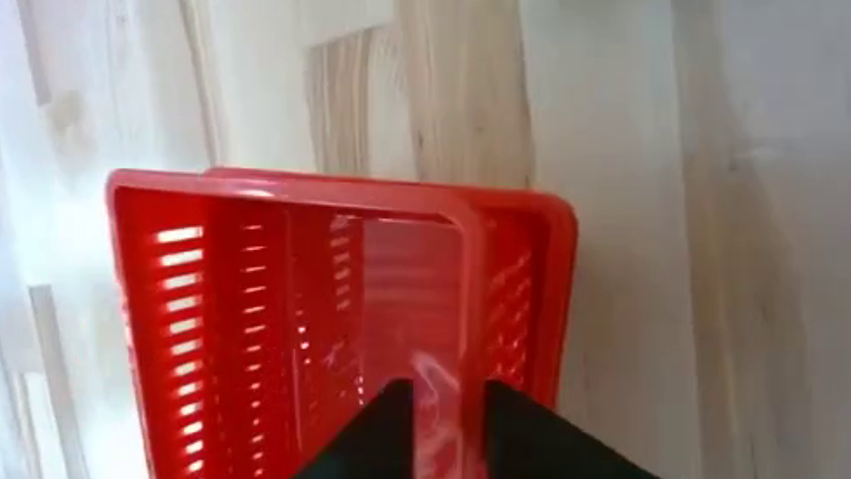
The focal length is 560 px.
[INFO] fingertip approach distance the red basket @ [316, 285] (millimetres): 88
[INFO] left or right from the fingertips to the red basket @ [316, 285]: left
